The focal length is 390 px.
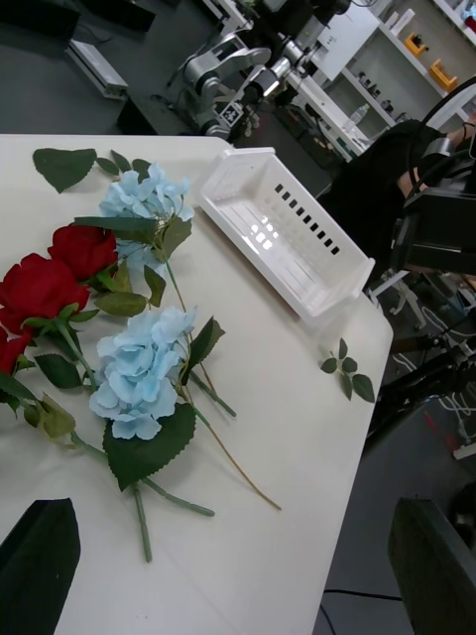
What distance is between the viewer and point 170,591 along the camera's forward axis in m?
0.345

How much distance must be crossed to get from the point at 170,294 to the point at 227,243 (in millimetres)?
231

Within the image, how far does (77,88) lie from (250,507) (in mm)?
2514

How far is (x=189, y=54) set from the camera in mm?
4006

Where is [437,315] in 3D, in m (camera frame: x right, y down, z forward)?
(2.054, -0.028, 3.936)

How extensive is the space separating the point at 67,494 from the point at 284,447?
0.294 metres

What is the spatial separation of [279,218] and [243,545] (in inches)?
28.58

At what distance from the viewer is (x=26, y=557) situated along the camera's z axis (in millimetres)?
83

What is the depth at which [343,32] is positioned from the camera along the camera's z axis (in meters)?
2.470

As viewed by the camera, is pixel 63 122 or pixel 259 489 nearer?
pixel 259 489

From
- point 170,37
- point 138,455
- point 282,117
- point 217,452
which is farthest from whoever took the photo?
point 282,117

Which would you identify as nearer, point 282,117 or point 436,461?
point 436,461

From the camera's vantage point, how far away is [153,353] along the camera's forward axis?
393 millimetres

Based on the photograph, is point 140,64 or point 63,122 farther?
point 140,64

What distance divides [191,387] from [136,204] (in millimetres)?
237

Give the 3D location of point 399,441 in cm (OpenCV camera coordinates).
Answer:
(95.2, 72.0, 225.6)

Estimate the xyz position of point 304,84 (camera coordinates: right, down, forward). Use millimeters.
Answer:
(510, -1722, 2848)

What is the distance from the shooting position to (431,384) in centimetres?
103.9

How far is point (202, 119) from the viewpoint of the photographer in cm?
225.0

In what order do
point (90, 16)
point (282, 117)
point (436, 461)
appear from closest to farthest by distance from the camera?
point (436, 461), point (90, 16), point (282, 117)

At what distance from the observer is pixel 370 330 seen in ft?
3.104

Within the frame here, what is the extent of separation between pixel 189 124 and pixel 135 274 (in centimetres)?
221.3

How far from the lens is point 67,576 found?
9.8 cm
